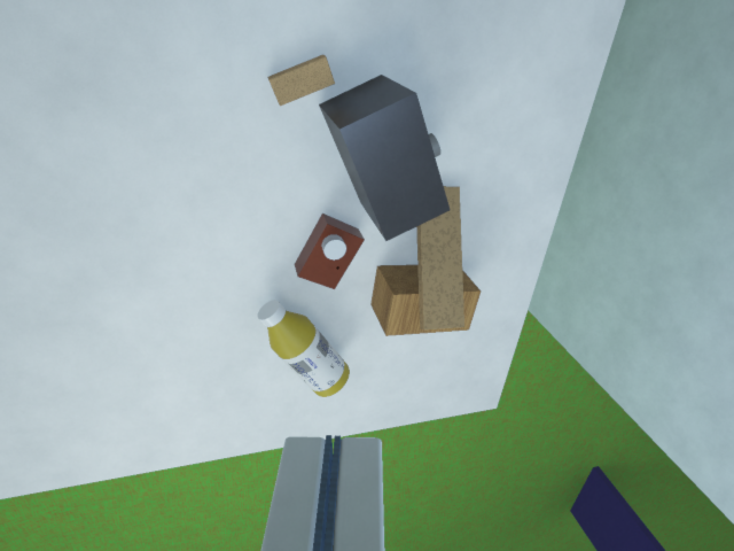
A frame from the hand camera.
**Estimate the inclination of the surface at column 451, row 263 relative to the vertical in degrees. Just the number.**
57

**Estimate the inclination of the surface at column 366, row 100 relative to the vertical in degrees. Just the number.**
0

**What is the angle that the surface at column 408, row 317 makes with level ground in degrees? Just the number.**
0

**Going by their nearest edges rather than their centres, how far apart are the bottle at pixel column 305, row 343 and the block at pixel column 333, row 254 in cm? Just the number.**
4

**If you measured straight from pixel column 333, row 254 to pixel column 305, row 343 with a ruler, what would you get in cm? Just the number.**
12

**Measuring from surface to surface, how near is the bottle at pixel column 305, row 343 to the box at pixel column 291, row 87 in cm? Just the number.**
22

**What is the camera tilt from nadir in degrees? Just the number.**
36

